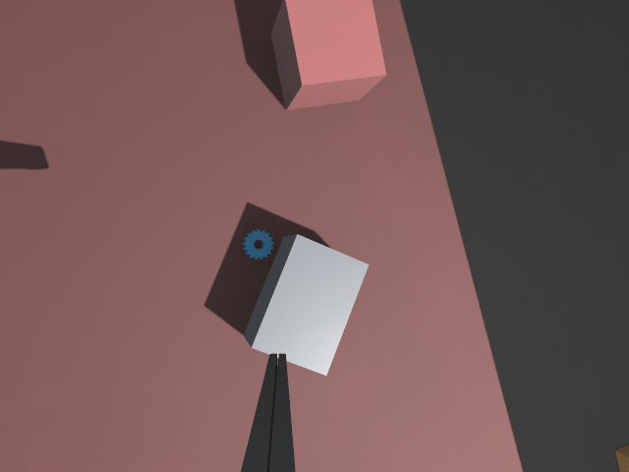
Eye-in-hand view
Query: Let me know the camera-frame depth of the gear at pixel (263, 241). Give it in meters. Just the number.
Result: 0.371
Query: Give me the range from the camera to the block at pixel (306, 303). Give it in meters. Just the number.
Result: 0.335
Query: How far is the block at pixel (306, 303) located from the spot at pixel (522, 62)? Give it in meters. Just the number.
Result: 1.341
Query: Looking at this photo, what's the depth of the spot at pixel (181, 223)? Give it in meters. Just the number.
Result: 0.370
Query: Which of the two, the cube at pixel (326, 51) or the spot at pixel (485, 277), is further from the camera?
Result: spot at pixel (485, 277)
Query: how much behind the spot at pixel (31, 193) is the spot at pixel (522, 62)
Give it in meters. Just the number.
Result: 1.082
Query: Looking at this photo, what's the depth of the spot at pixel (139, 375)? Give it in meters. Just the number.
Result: 0.360
